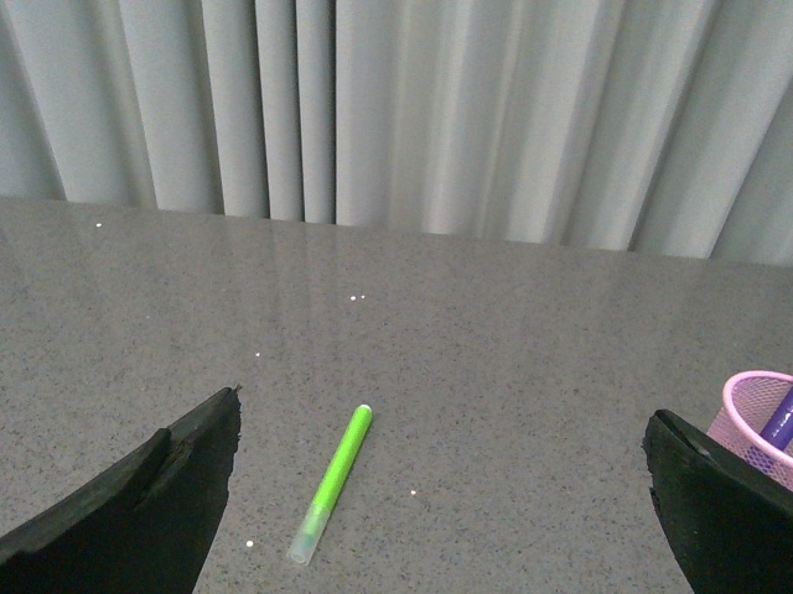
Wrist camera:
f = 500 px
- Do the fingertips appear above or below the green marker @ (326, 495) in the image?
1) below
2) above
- 2) above
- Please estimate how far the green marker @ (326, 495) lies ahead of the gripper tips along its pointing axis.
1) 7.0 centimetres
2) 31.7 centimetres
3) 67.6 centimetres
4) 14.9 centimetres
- 4) 14.9 centimetres
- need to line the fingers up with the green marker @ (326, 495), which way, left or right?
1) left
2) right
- 1) left
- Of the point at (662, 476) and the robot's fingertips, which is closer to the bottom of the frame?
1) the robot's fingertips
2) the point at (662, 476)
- 2) the point at (662, 476)
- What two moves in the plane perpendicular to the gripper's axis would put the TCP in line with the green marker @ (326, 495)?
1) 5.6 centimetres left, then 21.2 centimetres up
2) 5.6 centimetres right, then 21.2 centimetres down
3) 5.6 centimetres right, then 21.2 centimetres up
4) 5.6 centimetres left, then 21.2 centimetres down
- 4) 5.6 centimetres left, then 21.2 centimetres down
